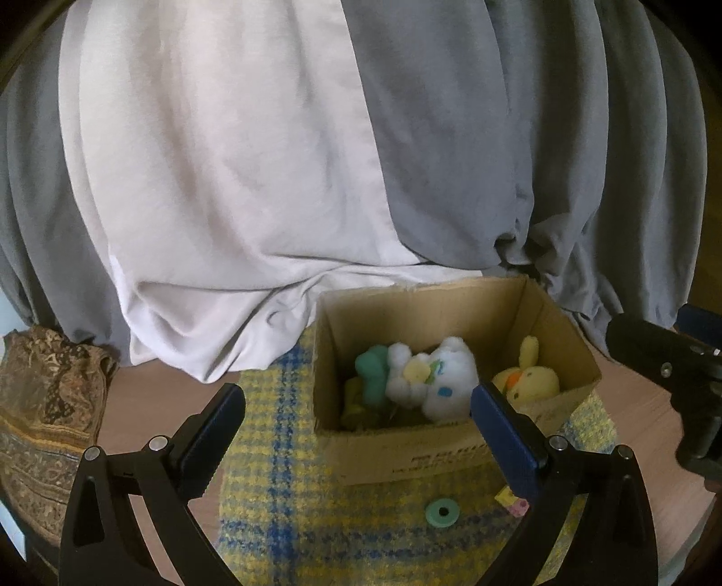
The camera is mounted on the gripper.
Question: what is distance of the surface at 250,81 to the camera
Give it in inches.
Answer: 8.0 inches

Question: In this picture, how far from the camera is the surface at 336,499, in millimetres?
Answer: 243 millimetres

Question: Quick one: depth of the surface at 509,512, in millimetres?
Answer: 201 millimetres

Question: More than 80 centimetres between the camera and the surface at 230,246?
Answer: no

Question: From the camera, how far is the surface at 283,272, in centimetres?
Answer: 39.4 centimetres

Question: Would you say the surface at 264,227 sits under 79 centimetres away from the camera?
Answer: yes

